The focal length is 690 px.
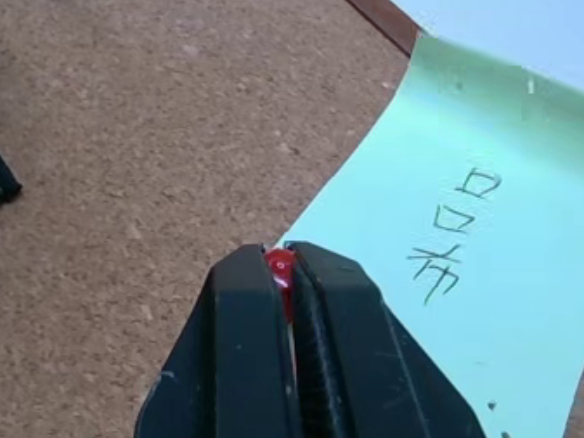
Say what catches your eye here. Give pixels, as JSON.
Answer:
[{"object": "green note", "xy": [520, 241]}, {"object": "red pushpin", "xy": [274, 258]}]

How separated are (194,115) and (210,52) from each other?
34 millimetres

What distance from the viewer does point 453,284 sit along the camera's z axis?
18.0 centimetres

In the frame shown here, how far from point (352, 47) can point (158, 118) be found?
0.09 m

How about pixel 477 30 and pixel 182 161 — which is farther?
pixel 477 30

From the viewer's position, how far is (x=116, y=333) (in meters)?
0.17

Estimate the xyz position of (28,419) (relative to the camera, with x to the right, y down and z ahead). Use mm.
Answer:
(-59, 45, 148)

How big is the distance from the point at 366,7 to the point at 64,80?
136mm

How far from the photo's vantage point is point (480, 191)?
0.664 feet

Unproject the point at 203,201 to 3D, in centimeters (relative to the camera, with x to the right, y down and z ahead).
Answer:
(-2.6, -0.5, 20.1)

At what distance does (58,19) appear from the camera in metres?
0.23

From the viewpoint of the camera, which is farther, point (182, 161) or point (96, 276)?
point (182, 161)

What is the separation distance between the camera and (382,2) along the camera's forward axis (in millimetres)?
294

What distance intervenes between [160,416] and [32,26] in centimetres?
19.8

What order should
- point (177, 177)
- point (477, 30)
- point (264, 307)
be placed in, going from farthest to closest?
point (477, 30) → point (177, 177) → point (264, 307)

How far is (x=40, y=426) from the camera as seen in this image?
147 mm

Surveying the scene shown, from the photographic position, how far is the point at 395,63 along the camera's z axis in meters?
0.27

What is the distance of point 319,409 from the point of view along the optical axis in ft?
0.23
